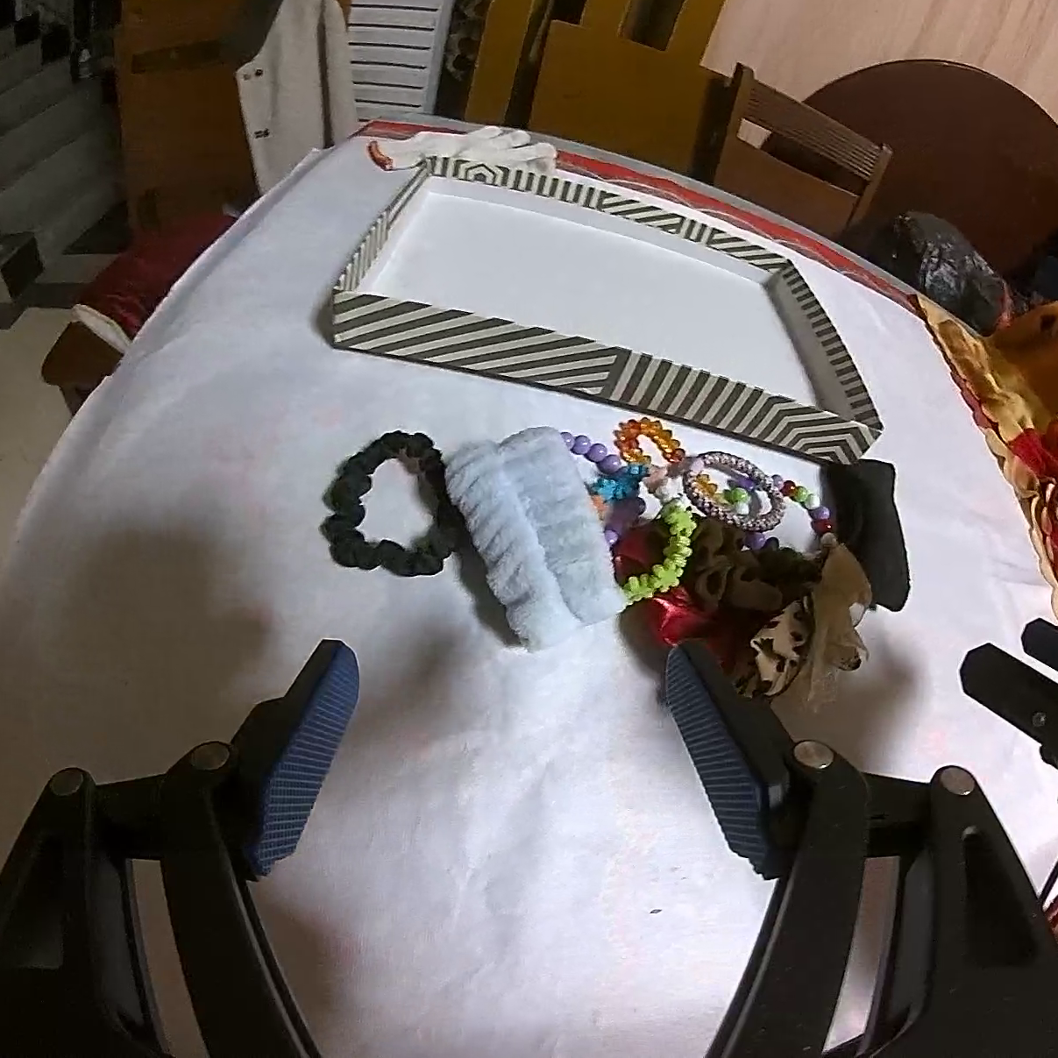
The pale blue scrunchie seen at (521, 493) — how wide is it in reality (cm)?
about 4.5cm
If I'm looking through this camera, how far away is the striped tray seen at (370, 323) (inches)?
about 10.1in
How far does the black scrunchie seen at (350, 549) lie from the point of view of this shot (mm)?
about 211mm
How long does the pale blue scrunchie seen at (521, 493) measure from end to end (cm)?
about 7.6cm
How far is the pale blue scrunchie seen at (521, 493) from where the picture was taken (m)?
about 0.200m
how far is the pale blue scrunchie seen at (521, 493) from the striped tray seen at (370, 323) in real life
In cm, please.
about 13.0cm
